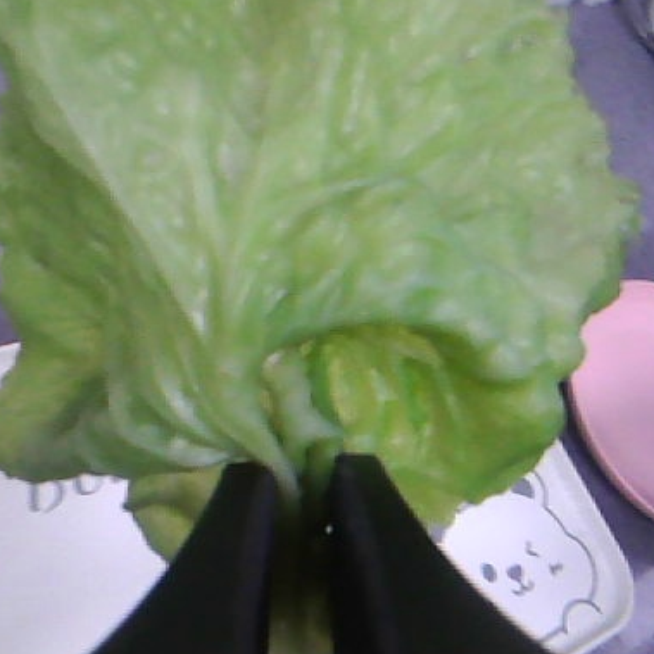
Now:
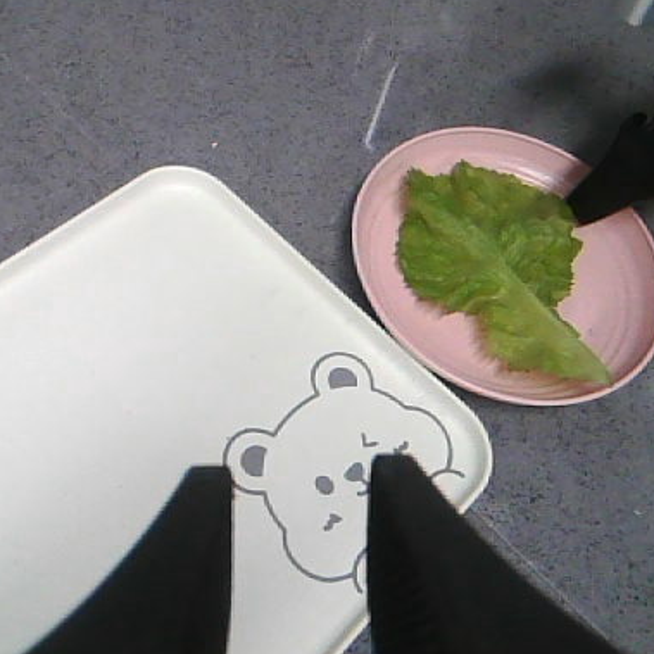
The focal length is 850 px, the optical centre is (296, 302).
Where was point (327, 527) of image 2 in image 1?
hidden
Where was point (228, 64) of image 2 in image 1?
hidden
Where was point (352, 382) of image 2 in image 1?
[525, 495]
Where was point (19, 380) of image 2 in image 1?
hidden
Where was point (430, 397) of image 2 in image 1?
[585, 535]
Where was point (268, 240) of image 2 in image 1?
hidden
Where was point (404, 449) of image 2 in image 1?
[555, 571]
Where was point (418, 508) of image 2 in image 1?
on the gripper
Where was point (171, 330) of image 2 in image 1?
hidden
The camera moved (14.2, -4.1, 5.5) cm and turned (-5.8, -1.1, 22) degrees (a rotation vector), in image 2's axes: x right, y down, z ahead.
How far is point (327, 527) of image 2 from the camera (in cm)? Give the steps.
In image 1: hidden, so can't triangulate
Depth by eye ≈ 42.2 cm
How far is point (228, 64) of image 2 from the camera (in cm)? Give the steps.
In image 1: hidden, so can't triangulate
Depth by eye ≈ 57.7 cm
